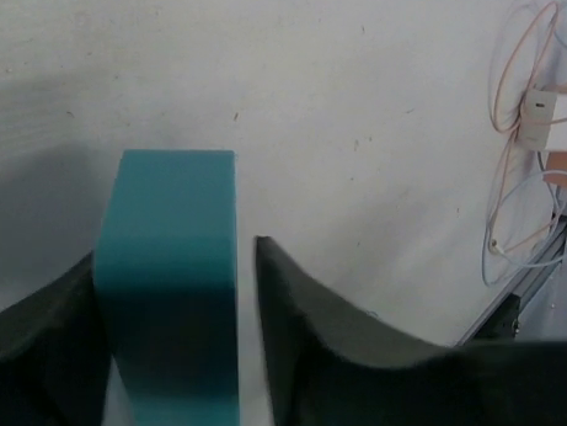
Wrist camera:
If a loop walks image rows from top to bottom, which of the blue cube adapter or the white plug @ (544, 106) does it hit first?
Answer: The white plug
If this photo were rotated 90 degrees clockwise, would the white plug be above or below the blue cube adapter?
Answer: Below
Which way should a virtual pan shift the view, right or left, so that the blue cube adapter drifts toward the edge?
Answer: Right
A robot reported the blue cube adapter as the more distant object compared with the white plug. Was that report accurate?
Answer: No
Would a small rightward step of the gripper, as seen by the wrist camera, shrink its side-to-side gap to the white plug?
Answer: Yes
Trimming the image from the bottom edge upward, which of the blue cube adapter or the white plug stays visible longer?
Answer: The white plug
